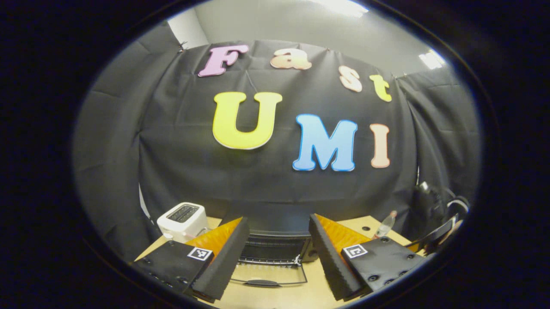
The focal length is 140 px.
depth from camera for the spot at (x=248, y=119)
648 mm.
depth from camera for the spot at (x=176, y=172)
617 mm.
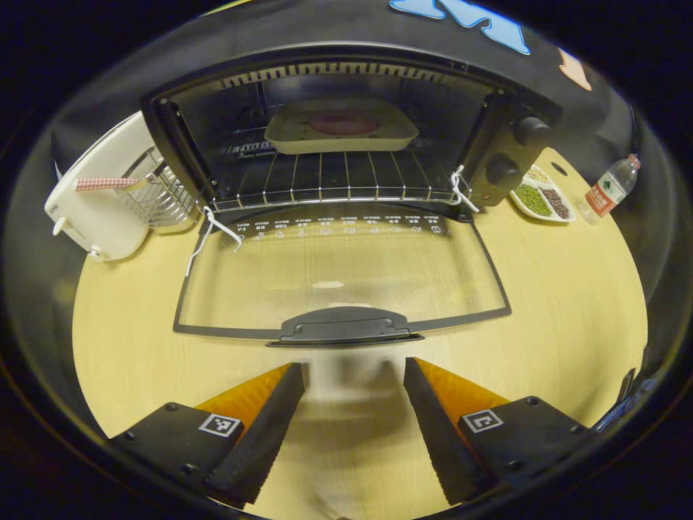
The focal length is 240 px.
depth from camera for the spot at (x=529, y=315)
182 mm.
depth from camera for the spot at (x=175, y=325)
177 mm.
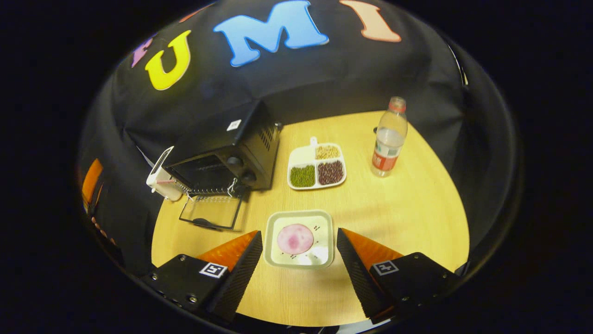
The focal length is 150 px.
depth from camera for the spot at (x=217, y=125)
354 mm.
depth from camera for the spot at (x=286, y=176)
416 mm.
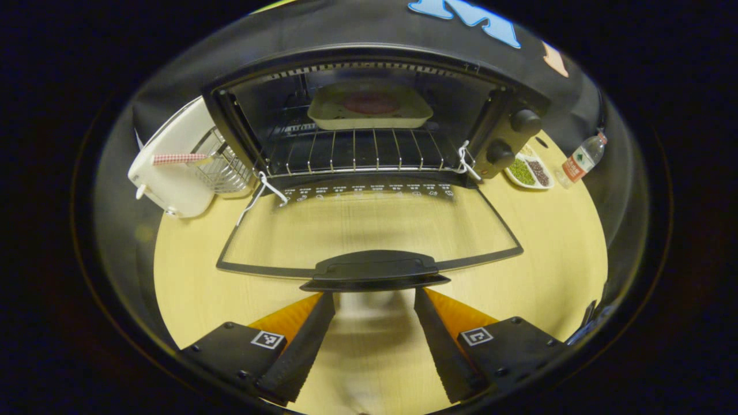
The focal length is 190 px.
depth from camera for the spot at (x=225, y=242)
201 mm.
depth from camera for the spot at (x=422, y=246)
201 mm.
